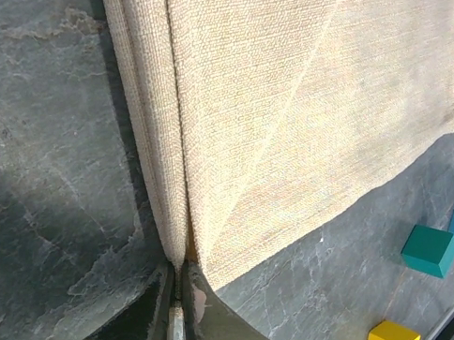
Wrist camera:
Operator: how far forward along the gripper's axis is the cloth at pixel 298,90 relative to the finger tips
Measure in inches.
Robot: Looks like 3 inches.
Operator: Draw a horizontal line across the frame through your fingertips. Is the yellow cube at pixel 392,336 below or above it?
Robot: The yellow cube at pixel 392,336 appears below the fingertips in the frame.
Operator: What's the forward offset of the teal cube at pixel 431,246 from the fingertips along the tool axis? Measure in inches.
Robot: Something like 3 inches.
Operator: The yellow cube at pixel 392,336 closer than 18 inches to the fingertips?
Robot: Yes.
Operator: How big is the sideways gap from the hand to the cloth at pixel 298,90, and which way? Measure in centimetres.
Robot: Around 5 centimetres right.
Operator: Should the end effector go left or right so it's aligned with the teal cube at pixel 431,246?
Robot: Right, judging by the image.
